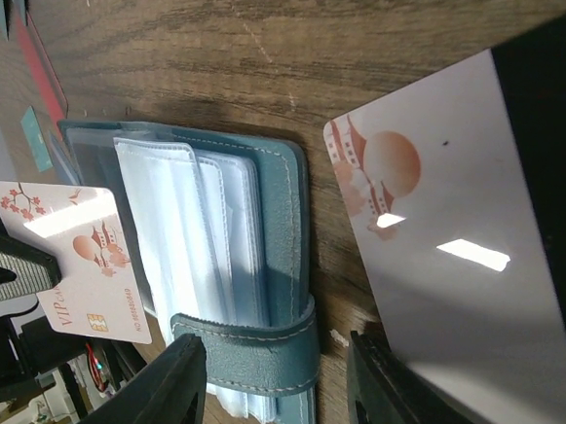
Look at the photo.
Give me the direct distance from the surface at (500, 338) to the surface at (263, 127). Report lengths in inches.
roughly 2.7 in
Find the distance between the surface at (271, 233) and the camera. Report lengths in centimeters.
roughly 10.1 cm
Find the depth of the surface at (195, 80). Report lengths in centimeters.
roughly 11.6 cm
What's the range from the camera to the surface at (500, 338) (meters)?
roughly 0.067 m
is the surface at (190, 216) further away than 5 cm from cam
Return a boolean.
true
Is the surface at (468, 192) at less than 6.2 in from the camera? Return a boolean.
true
